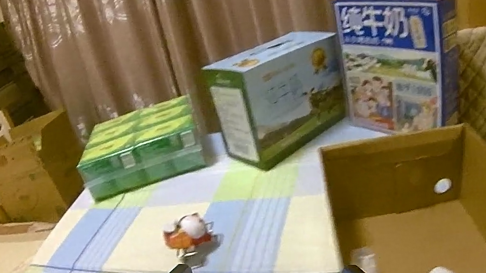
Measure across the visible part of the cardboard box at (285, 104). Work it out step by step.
True size ≈ 22.3 cm
Edge pixels: (262, 44), (301, 145)
Size in pixels = √((301 - 262)² + (145 - 44)²) = 108 px
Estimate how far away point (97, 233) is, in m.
0.635
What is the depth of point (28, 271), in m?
0.571
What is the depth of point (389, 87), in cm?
65.1
